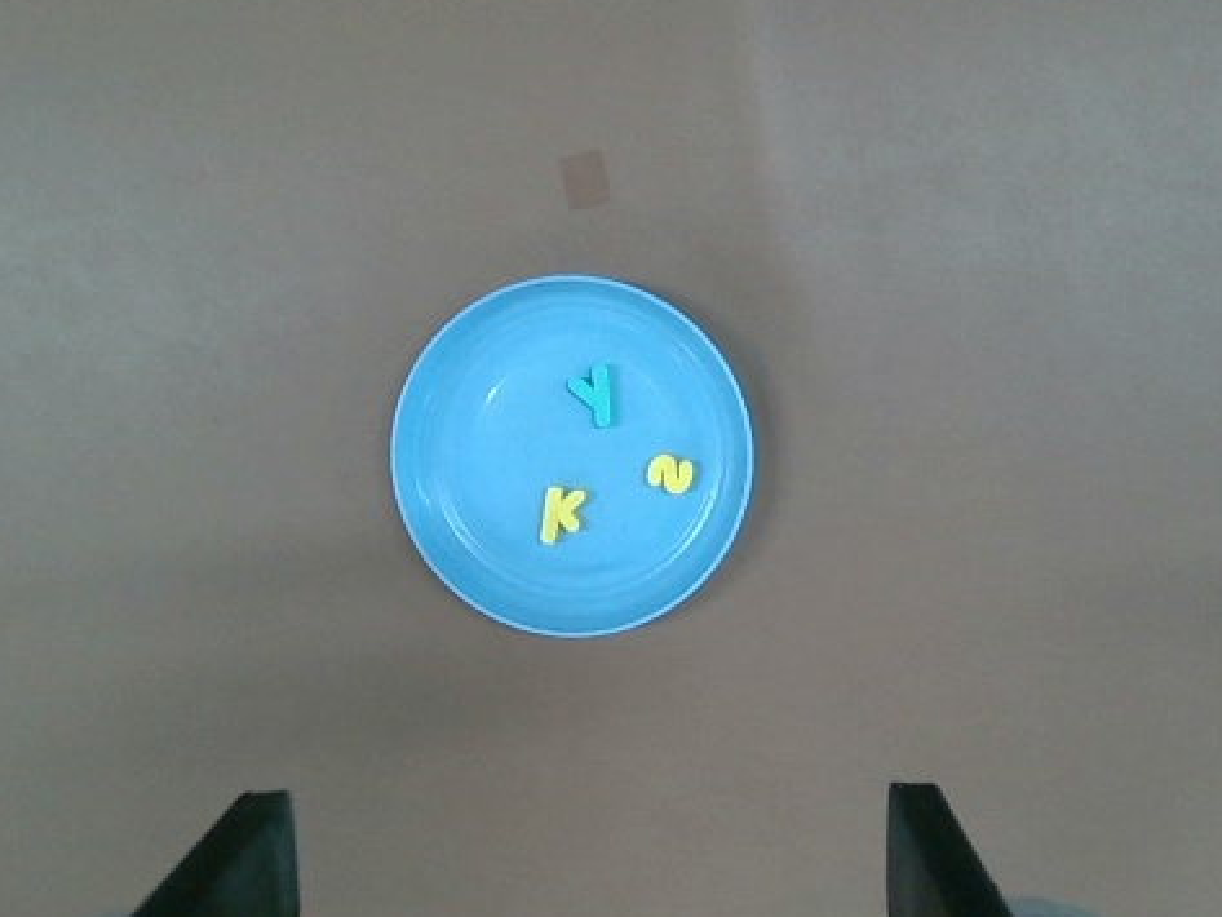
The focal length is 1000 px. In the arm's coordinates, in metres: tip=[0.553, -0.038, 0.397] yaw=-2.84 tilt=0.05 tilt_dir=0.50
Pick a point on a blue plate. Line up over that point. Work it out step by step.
Blue plate: at (561, 383)
Going straight down, the gripper lands at: (677, 468)
Gap right in the image ≈ -0.063 m
Gap up in the image ≈ 0.049 m
Image right, in the arm's axes = (cos(yaw), sin(yaw)) = (cos(-2.84), sin(-2.84)) = (-0.955, -0.297)
Image up, in the arm's axes = (-sin(yaw), cos(yaw)) = (0.297, -0.955)
Move = gap right · image right + gap up · image up = -0.063 · (-0.955, -0.297) + 0.049 · (0.297, -0.955) = (0.075, -0.028) m
Goal = tip + move = (0.553, -0.038) + (0.075, -0.028) = (0.628, -0.066) m
Length of the move = √(0.075² + (-0.028)²) = 0.080 m
Lined up to begin with (within 0.02 m)? 0.080 ≥ 0.02, so no
